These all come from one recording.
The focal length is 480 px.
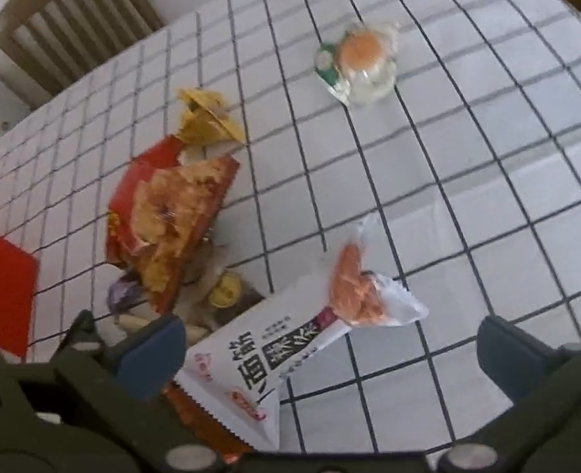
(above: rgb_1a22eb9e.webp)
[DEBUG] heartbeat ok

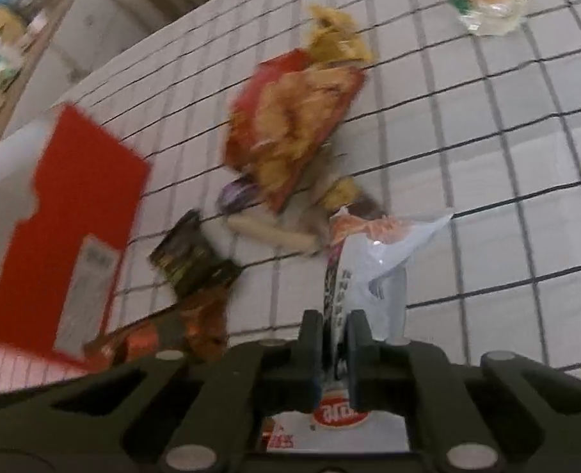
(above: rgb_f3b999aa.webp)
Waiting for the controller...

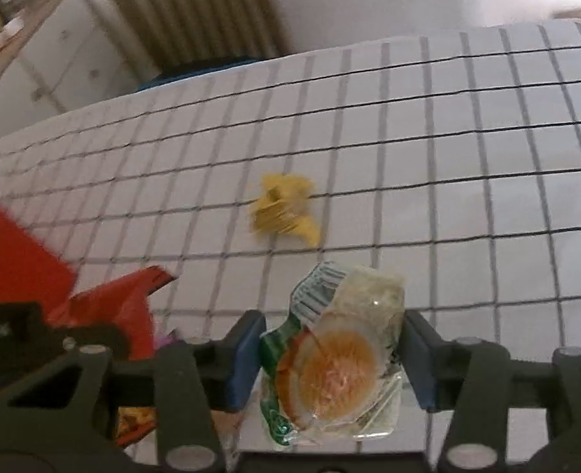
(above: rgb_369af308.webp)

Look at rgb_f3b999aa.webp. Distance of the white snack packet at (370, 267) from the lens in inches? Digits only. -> 5.0
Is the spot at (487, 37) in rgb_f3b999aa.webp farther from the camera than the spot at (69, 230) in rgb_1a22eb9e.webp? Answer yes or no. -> No.
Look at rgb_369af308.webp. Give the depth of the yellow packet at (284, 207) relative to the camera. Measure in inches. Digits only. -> 12.0
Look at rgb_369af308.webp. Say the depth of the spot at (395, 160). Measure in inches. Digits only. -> 13.2
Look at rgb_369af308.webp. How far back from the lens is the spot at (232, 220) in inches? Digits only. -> 14.2
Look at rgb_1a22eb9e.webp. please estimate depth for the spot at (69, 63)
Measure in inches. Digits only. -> 42.7
